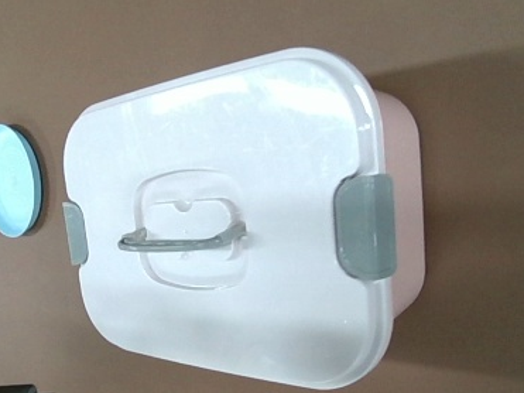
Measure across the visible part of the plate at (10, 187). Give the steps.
True size: about 18.6 cm
Edges: (9, 126), (9, 236)
Size in the image = 236 - 126 = 110 px
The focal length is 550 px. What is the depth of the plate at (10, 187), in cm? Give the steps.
Depth = focal length * true size / size in the image = 550 * 18.6 / 110 = 93.0 cm
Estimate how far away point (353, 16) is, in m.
0.475
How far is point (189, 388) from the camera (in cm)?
71.8
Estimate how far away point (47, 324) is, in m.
0.941
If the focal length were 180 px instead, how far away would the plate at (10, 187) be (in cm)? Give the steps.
Depth = focal length * true size / size in the image = 180 * 18.6 / 110 = 30.4 cm
